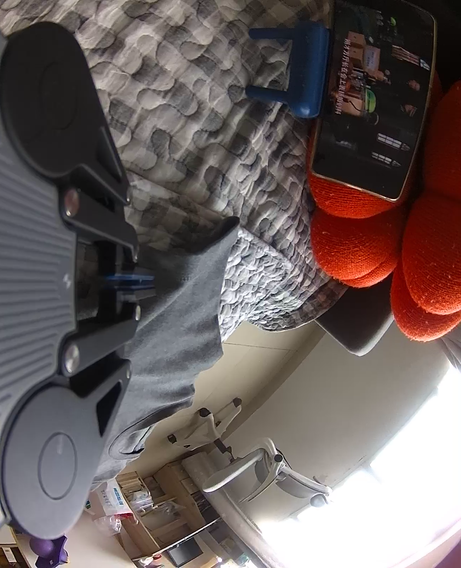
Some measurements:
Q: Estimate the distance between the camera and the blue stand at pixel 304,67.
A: Roughly 12.4 cm
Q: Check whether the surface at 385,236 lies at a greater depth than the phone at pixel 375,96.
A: Yes
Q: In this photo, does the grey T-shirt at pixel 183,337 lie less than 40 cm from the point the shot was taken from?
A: Yes
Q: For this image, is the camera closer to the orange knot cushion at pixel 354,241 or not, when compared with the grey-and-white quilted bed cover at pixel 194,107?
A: No
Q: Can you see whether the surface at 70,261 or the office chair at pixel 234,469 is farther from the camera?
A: The office chair at pixel 234,469
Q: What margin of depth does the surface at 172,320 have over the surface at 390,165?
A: Roughly 8.4 cm
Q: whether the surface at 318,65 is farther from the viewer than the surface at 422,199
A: No
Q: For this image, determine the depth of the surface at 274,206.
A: Roughly 25.2 cm
